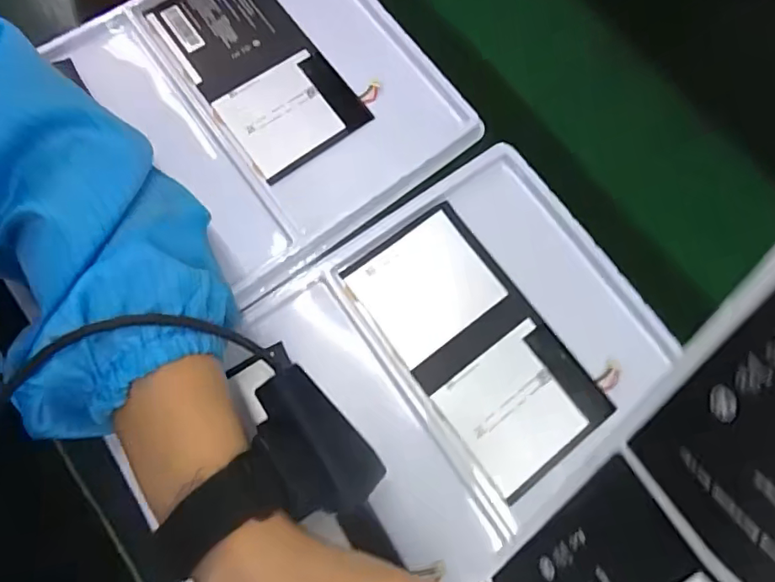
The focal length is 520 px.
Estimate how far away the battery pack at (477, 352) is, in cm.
33.5
